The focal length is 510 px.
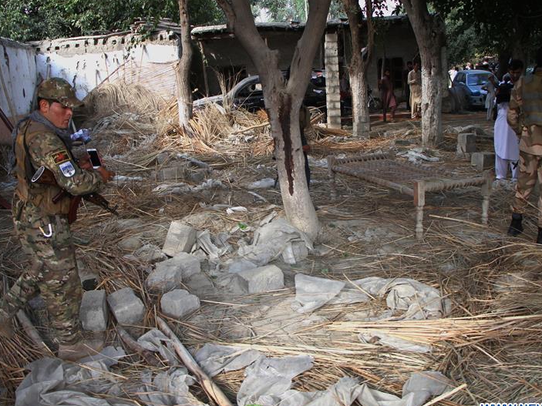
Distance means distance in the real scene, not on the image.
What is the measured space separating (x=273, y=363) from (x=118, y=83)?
38.6 feet

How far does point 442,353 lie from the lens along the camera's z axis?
2919mm

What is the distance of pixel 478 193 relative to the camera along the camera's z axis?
622 cm

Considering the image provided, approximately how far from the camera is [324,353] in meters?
2.97

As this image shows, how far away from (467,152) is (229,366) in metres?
6.94

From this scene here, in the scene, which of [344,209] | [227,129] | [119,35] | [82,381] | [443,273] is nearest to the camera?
[82,381]

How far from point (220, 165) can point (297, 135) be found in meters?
3.93

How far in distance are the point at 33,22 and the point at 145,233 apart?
1371 cm

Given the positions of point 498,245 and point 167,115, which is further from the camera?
point 167,115

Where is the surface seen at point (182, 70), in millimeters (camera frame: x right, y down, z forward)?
(-1889, -2824, 10705)

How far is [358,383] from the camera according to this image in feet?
8.81

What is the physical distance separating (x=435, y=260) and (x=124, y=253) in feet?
8.77

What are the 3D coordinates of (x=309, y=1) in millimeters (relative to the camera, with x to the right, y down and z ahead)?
(343, -1802, 4503)

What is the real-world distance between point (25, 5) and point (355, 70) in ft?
36.0

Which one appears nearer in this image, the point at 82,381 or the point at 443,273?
the point at 82,381

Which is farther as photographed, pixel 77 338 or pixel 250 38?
pixel 250 38

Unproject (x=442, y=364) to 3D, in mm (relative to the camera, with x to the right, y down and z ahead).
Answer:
(928, 874, 2821)

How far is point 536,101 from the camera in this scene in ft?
14.5

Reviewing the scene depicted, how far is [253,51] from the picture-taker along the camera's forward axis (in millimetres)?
4589

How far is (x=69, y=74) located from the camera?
1384cm

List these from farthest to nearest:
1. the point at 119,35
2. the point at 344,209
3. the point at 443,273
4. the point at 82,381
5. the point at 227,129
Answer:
the point at 119,35
the point at 227,129
the point at 344,209
the point at 443,273
the point at 82,381

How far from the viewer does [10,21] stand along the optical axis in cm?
1492

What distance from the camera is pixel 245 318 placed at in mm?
3500
